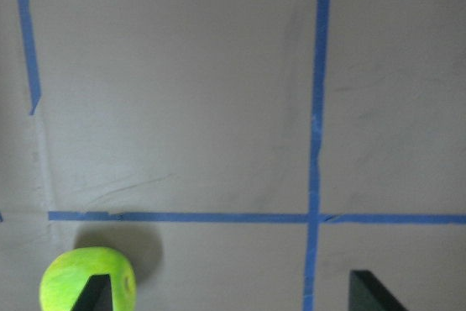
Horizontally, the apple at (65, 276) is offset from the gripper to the left.
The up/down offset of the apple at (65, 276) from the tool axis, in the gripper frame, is 6.8 cm down.
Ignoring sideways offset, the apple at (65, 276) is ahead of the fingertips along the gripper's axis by 14.8 cm.
